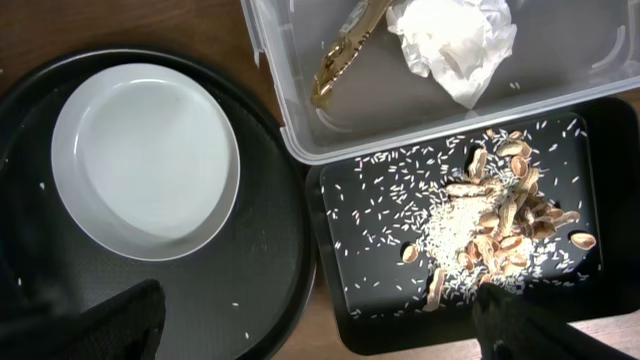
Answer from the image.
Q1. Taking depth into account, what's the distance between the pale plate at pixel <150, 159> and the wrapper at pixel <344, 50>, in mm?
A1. 216 millimetres.

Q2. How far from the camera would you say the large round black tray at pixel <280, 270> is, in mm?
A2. 331 millimetres.

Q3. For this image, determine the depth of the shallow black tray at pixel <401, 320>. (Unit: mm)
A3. 328 millimetres.

